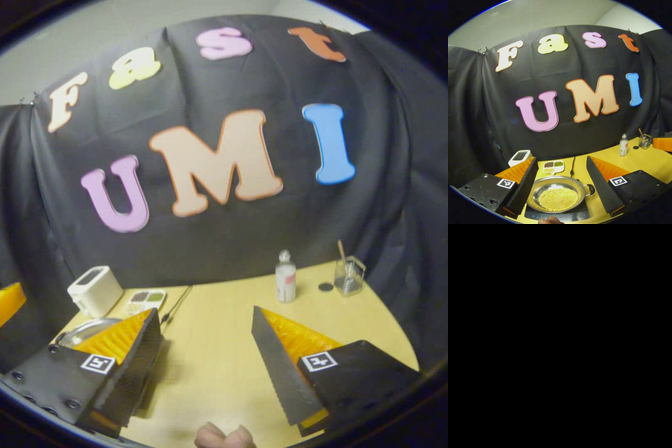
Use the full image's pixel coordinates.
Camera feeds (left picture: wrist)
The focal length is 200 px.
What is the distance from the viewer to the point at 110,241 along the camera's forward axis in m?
0.700

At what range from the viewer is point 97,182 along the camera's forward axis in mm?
604

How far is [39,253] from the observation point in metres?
0.600

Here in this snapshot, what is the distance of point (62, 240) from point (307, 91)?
120.7cm

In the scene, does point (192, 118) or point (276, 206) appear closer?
point (192, 118)

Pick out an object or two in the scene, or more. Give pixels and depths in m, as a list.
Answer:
- white bottle (286, 276): 0.547 m
- white box-shaped appliance (95, 290): 0.609 m
- stick (341, 249): 0.578 m
- small divided dish (146, 300): 0.683 m

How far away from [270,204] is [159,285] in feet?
1.894

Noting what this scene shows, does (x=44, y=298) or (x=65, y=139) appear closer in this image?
(x=65, y=139)

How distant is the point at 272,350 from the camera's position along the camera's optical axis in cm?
9.5

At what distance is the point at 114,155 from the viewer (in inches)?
22.54

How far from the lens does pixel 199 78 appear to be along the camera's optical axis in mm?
489

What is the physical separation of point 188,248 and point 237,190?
0.296 meters

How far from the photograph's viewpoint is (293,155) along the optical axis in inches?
22.76

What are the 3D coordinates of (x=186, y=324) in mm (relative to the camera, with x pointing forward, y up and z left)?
(566, -368, 116)

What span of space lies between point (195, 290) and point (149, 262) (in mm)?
222

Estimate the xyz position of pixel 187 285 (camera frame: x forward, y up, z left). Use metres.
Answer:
(0.785, -0.290, 0.151)

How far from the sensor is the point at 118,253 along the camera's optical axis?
722 millimetres

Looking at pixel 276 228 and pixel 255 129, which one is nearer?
pixel 255 129
